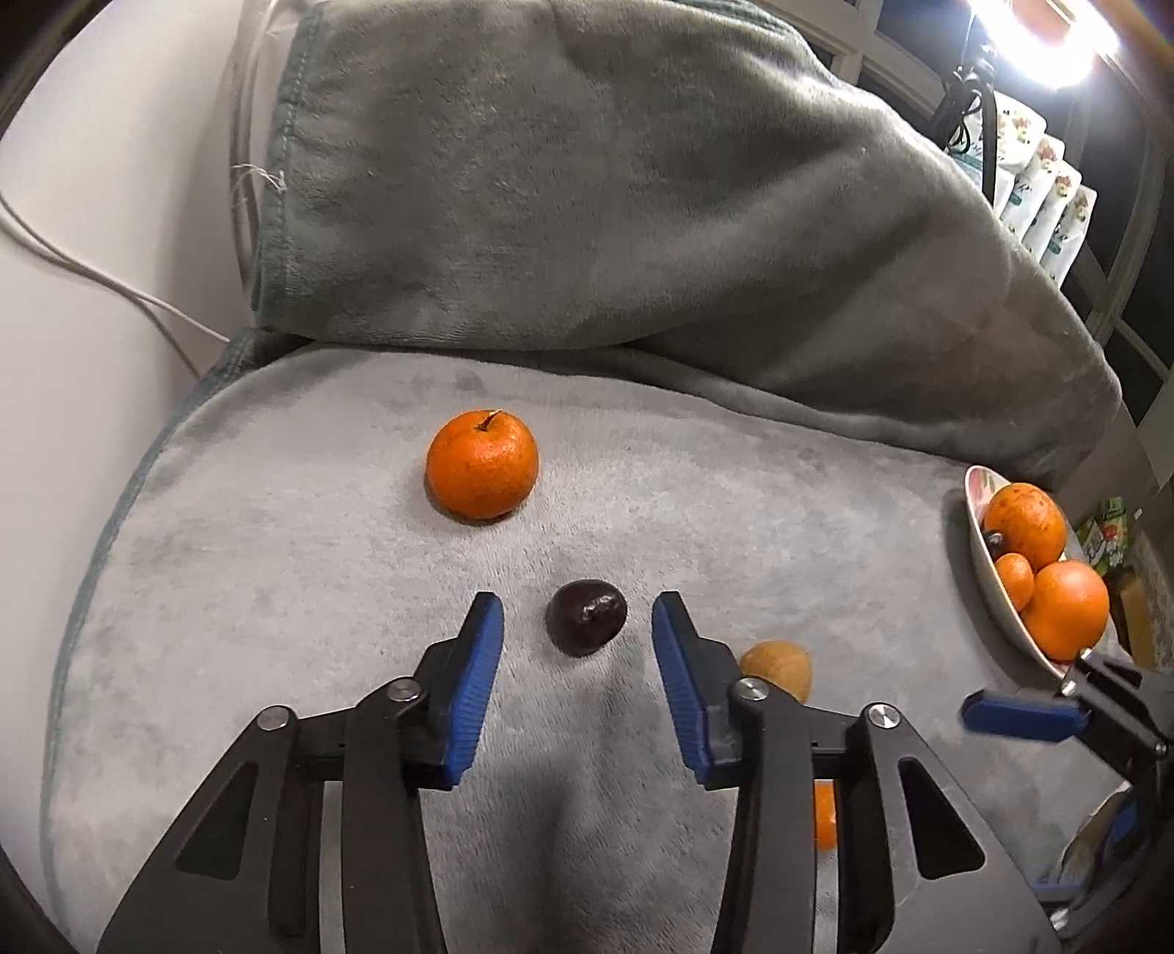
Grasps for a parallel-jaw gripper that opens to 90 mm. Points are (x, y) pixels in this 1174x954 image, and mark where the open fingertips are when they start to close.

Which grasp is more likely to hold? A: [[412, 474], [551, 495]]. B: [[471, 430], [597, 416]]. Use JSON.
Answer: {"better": "A", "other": "finger_hits_object"}

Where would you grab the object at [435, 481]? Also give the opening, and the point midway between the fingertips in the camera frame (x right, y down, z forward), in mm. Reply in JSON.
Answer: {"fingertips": [[404, 484], [549, 459]], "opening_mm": 57, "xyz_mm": [-37, -6, 165]}

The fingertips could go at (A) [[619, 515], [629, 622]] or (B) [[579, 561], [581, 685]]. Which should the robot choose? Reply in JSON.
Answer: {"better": "B", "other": "finger_hits_object"}

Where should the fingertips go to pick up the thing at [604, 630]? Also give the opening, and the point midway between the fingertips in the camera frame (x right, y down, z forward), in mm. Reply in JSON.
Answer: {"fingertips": [[521, 585], [646, 652]], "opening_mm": 46, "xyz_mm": [1, 42, 140]}

